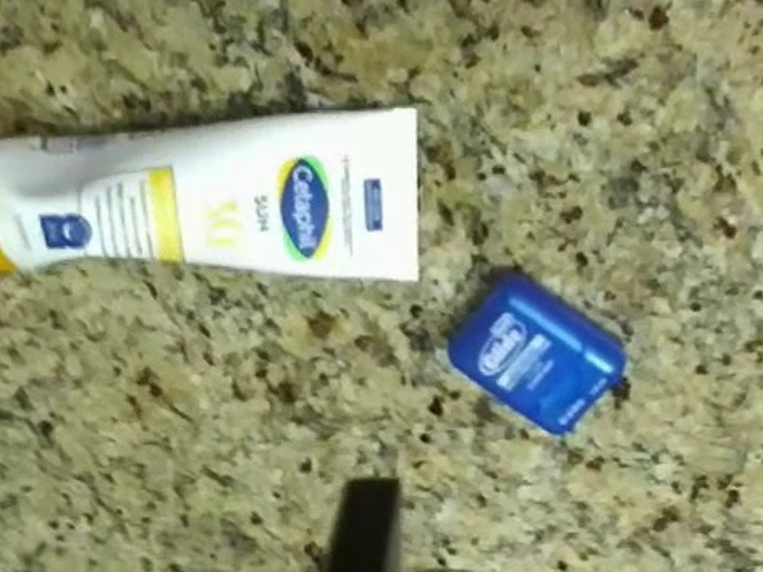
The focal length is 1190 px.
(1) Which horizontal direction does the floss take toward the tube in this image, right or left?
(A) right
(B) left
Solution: (B)
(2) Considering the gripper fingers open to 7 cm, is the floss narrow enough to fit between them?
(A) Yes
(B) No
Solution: (A)
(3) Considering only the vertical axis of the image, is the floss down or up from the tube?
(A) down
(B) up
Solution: (A)
